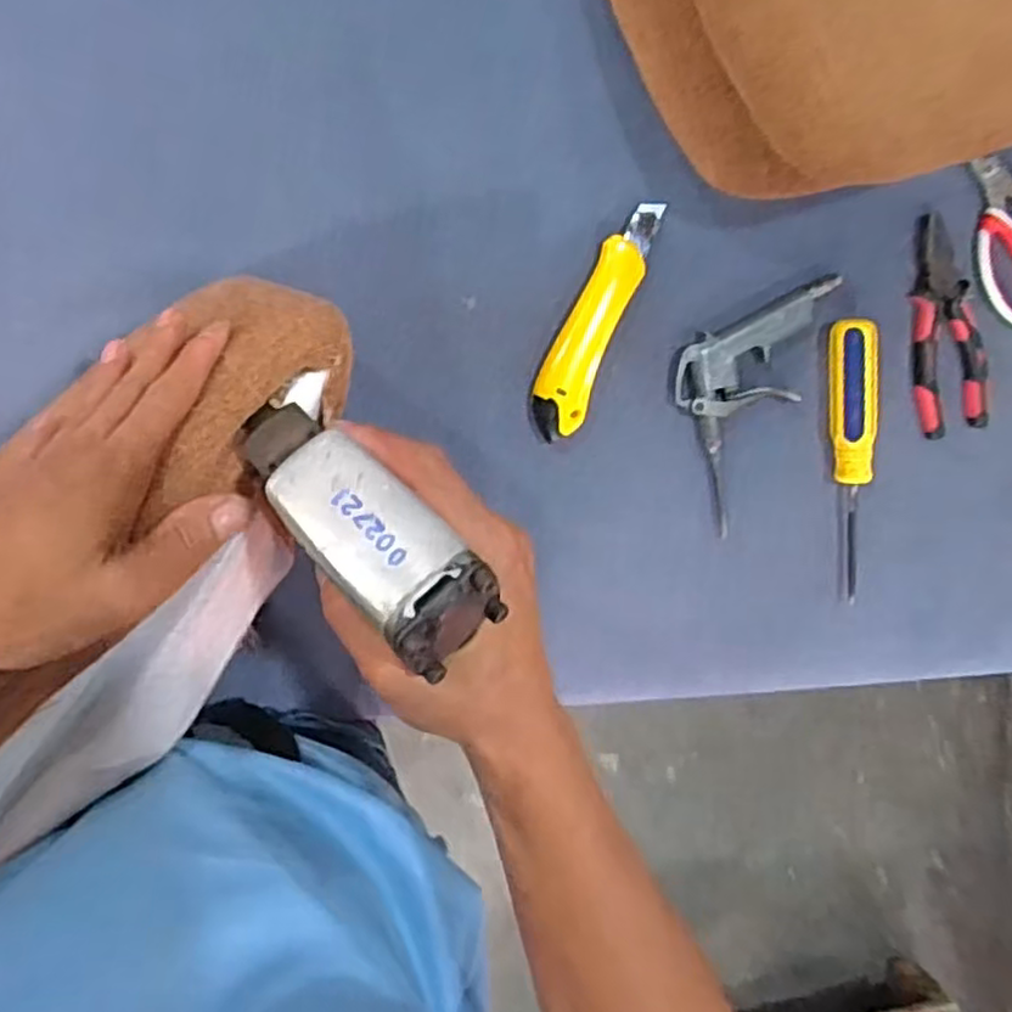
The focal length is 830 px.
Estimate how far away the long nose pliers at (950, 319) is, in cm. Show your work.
Edges: (927, 212), (942, 435)
True span across the line of sight ≈ 16.0 cm
Span in the image = √((942 − 927)² + (435 − 212)²) = 224 px
Distance = focal length × true span / span in the image = 830 × 16.0 / 224 = 59.3 cm
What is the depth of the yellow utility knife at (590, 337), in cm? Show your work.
Edges: (645, 202), (545, 442)
True span across the line of sight ≈ 17.2 cm
Span in the image = √((645 − 545)² + (442 − 202)²) = 260 px
Distance = focal length × true span / span in the image = 830 × 17.2 / 260 = 54.9 cm
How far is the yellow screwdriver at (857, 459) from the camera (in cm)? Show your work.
Edges: (853, 319), (853, 599)
True span across the line of sight ≈ 19.7 cm
Span in the image = 599 − 319 = 280 px
Distance = focal length × true span / span in the image = 830 × 19.7 / 280 = 58.4 cm
